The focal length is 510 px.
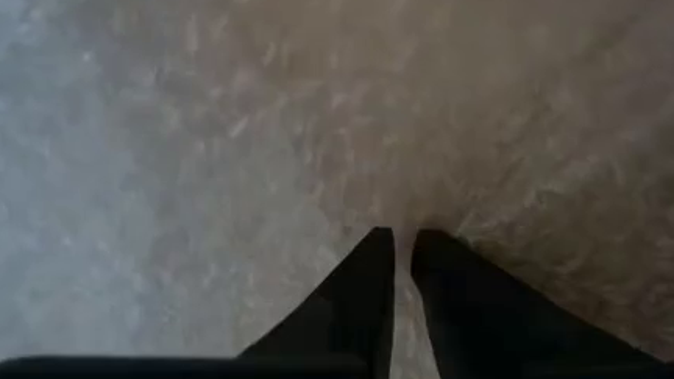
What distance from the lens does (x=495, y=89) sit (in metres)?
0.088

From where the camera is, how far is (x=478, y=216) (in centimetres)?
9.5

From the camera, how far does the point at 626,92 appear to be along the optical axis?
7.8cm

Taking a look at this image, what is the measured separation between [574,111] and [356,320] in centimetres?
5.0

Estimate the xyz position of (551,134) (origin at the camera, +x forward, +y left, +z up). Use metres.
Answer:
(0.085, -0.037, 0.009)

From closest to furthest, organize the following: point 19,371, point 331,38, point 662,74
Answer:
point 19,371 < point 662,74 < point 331,38

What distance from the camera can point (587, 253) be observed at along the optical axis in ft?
0.281

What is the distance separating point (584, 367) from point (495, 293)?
0.098ft

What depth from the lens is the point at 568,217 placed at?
8.6 centimetres

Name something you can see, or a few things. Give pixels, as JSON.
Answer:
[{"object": "wrap", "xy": [247, 81]}]

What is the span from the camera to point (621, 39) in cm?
7.6

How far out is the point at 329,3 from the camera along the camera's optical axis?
100 mm

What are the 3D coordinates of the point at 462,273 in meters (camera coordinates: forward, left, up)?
(0.082, -0.020, -0.014)

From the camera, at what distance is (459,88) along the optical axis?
91mm

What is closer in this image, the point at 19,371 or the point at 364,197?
the point at 19,371
